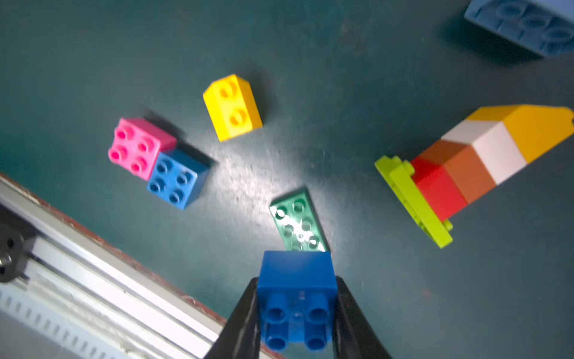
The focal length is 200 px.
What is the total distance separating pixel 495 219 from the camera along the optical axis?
0.540 feet

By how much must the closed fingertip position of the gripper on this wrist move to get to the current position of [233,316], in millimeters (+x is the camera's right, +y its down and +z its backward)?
(-19, -9, 31)

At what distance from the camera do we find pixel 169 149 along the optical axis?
161 mm

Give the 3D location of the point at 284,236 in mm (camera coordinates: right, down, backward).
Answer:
(-5, 47, -172)

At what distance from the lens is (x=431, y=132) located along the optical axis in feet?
0.500

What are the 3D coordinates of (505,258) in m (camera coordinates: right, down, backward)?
(0.185, 0.065, -0.172)

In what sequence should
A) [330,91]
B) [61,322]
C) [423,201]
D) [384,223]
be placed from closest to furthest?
1. [423,201]
2. [330,91]
3. [384,223]
4. [61,322]

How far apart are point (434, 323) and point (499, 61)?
213 mm

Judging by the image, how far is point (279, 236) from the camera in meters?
0.182

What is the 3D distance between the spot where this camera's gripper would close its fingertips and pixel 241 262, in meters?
0.110

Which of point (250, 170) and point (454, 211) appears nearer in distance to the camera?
point (454, 211)

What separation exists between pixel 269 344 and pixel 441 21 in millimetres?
202

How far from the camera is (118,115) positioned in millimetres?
167

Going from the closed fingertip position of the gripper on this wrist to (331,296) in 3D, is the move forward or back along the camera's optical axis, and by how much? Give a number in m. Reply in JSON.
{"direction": "back", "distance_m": 0.021}

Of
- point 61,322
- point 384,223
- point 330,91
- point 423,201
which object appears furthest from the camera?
point 61,322

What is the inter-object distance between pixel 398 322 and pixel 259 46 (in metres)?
0.260

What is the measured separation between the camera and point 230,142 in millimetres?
165

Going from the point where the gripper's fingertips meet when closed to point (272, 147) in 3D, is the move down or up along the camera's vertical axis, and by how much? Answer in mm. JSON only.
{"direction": "up", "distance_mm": 73}

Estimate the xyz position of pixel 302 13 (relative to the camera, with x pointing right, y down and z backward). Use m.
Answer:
(0.009, -0.107, -0.140)

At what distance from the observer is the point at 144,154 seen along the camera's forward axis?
0.495 feet

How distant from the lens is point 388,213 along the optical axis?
0.170m

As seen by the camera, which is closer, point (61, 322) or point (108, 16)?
point (108, 16)

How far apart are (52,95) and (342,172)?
24.7cm

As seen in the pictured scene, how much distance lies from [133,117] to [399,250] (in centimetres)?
25.0

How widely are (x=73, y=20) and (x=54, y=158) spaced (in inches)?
4.30

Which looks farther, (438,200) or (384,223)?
(384,223)

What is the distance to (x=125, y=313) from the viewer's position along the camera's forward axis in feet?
0.701
